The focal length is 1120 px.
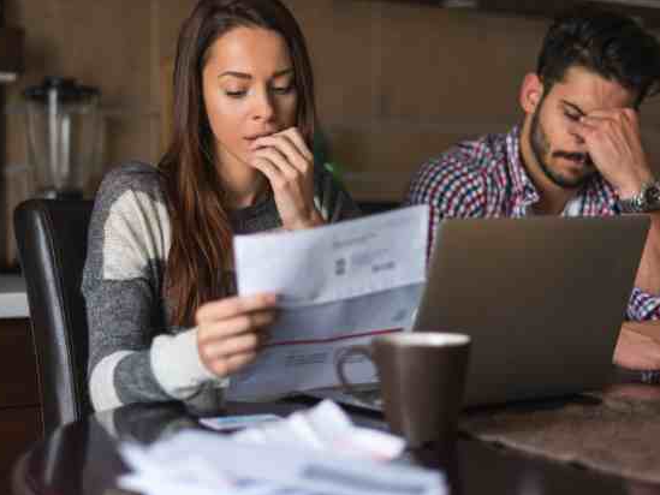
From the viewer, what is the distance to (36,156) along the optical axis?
2622 mm

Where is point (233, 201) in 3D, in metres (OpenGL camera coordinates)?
(-0.15, 0.07, -1.72)

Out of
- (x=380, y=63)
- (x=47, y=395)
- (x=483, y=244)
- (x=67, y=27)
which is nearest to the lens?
(x=483, y=244)

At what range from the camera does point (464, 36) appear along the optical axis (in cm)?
344

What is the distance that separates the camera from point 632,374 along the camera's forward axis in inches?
57.3

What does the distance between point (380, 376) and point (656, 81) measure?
4.57 ft

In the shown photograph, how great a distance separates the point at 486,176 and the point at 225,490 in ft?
4.82

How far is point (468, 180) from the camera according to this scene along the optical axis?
2.11 metres

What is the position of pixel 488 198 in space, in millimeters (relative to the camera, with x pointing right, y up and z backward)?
(298, 92, -2119)

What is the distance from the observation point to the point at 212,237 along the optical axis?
62.5 inches

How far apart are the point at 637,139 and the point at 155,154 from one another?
129cm

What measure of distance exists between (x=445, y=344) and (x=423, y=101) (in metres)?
2.46

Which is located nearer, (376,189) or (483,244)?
(483,244)

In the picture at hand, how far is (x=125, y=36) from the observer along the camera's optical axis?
2.84 meters

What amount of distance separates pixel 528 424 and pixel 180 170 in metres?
0.73

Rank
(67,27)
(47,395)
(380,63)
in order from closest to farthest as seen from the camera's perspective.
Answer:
(47,395) → (67,27) → (380,63)

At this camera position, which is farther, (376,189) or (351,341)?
(376,189)

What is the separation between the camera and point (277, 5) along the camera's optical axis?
1641mm

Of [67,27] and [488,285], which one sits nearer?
[488,285]

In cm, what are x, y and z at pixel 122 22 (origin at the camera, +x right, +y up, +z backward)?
(-53, 57, -283)

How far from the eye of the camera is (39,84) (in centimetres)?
268

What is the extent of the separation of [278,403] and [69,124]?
160 centimetres

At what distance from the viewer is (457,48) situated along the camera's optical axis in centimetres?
342
